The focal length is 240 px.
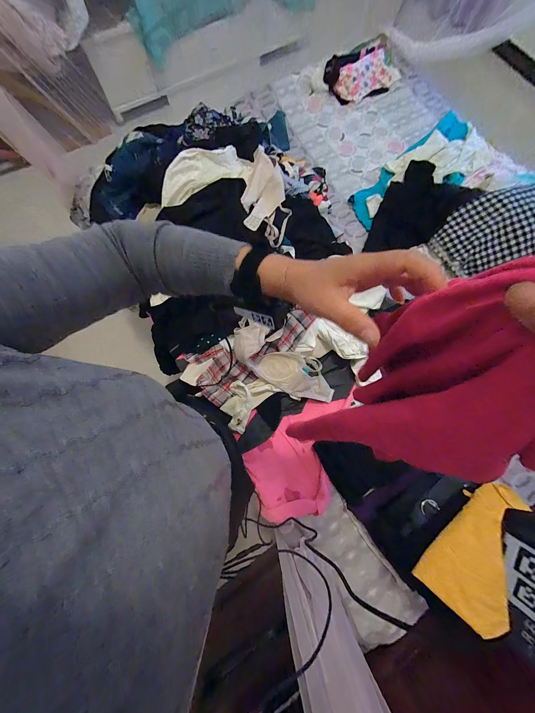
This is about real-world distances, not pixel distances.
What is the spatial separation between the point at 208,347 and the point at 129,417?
28.13 inches

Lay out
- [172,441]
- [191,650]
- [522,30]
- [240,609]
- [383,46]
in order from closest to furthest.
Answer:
[191,650], [172,441], [240,609], [522,30], [383,46]

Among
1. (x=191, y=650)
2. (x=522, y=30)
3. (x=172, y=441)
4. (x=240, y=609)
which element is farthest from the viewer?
(x=522, y=30)

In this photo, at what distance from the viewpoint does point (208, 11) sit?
4.886 ft

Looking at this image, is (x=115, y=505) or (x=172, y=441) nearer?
(x=115, y=505)

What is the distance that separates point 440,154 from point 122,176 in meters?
1.375

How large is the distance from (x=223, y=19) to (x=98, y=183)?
1.604m

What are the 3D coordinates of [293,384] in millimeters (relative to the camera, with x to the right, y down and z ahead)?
(88, 94, 828)

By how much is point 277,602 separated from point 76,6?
2.870 meters

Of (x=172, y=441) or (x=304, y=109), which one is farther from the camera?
(x=304, y=109)

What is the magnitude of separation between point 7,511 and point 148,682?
12.0cm

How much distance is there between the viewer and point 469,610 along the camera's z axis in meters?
0.518

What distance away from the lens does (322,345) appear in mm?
882

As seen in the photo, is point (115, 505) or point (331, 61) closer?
point (115, 505)

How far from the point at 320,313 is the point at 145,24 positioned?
7.681 ft

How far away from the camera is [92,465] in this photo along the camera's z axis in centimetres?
17.2

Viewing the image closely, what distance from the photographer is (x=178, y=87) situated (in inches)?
72.49

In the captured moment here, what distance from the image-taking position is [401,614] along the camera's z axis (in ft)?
2.275

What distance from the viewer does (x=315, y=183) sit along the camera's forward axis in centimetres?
107.1

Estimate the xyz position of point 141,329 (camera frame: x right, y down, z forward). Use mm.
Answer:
(-785, -166, 1526)

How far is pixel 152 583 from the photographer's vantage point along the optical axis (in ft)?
0.514

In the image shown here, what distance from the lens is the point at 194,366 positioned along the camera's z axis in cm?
90.3

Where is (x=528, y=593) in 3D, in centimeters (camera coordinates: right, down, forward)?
(13.1, 11.8, 12.2)
